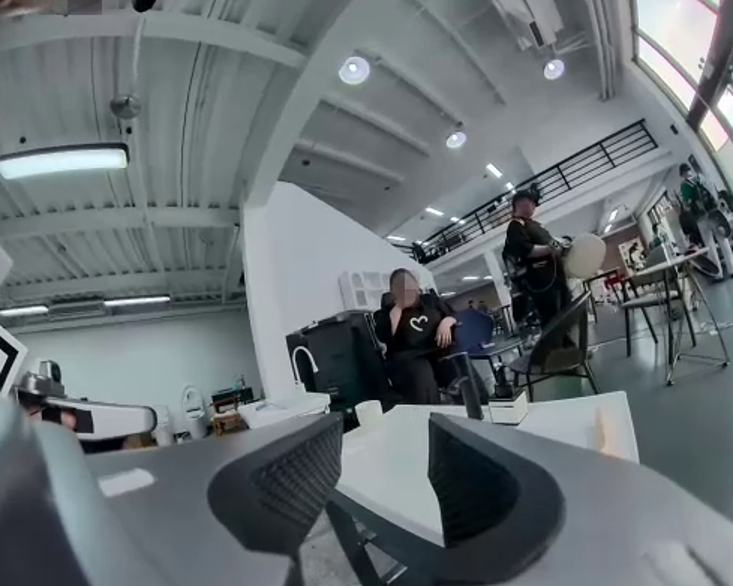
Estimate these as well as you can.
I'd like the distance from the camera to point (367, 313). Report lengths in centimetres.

Close to 202.2 cm.

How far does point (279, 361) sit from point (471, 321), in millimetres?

Just about 1709 mm.

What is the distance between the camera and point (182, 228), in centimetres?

245.6 cm.

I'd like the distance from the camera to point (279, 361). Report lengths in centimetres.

I'd say 180.1 cm.

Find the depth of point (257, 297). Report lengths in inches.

It's roughly 74.1 in from the lens.

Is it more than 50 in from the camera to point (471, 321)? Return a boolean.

true

